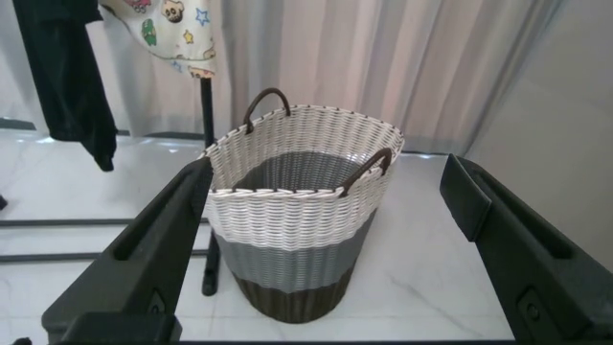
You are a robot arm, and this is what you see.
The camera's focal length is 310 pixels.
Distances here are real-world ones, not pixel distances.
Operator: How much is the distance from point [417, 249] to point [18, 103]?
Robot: 180.1 cm
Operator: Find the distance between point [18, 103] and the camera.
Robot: 137.6 cm
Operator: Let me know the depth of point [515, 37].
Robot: 134.4 cm
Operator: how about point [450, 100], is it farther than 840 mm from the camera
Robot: yes
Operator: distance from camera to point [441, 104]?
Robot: 150.8 cm
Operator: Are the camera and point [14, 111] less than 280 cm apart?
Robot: yes
